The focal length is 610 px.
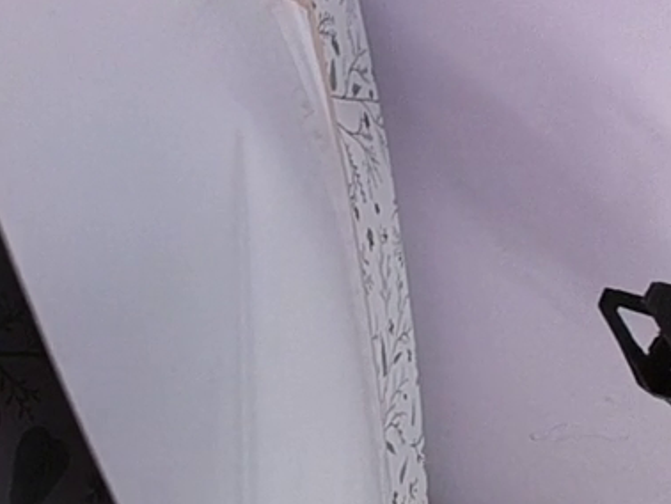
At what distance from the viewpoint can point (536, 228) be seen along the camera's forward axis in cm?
57.6

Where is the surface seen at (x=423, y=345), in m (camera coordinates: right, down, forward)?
(0.093, 0.096, 0.625)

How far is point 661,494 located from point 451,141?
0.432 meters

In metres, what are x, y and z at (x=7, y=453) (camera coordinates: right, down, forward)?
(-0.083, 0.051, 0.133)

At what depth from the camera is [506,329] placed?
23.38 inches

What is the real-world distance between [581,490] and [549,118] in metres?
0.384

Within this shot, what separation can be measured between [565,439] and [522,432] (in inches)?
1.84

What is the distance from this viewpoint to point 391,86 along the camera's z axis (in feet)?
1.999

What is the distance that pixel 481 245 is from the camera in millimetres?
595

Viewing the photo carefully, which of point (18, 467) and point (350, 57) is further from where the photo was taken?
point (350, 57)

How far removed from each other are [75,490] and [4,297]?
0.060m

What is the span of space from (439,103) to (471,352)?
253 mm

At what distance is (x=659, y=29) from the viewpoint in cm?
51.3

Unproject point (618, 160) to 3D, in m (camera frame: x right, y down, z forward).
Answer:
(0.275, -0.091, 0.542)

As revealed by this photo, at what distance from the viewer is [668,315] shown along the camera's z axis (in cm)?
30.9

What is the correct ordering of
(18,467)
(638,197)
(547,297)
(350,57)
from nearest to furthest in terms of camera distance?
(18,467), (350,57), (638,197), (547,297)

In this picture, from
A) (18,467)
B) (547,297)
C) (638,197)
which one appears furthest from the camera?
(547,297)

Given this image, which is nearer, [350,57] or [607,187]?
[350,57]

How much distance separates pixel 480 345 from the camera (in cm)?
60.5

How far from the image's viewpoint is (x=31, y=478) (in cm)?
13.9

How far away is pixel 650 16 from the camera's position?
51.5cm

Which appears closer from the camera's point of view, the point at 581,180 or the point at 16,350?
the point at 16,350

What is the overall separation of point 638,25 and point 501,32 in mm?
139
